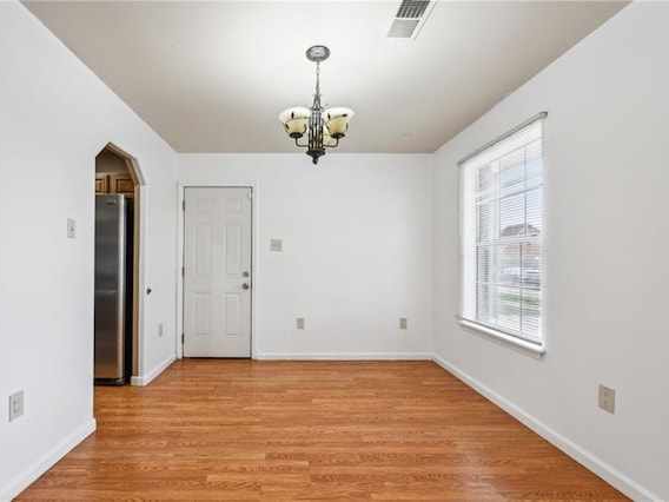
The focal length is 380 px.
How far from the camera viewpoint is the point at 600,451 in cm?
201

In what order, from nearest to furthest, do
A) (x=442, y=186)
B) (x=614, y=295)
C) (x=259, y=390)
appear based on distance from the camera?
(x=614, y=295) → (x=259, y=390) → (x=442, y=186)

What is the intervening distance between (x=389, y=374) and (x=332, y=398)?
94cm

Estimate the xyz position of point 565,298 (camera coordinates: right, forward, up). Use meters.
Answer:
(1.45, 2.29, -0.30)

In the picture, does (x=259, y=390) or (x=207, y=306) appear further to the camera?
(x=207, y=306)

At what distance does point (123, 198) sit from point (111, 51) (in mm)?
1568

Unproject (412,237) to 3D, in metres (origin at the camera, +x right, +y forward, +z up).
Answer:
(0.96, 4.55, 0.17)

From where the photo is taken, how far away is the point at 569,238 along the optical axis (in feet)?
7.42

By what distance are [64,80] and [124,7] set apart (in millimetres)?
726

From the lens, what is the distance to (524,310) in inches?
108

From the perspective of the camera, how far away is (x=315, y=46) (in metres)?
2.22

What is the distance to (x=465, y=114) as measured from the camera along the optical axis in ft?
10.8

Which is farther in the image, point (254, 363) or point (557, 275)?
point (254, 363)

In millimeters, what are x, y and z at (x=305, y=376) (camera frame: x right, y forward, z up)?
(-291, 3871, -1289)

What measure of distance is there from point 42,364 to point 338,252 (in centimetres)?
298

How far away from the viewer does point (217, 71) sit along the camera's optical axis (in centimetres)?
255

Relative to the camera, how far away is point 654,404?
1.70m

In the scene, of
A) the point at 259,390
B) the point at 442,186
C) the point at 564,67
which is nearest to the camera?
the point at 564,67

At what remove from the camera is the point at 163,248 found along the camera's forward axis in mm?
4108

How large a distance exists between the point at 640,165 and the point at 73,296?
10.8 feet

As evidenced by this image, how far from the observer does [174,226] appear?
4.43 meters

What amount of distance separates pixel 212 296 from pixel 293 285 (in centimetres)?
97

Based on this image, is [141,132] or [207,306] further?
[207,306]
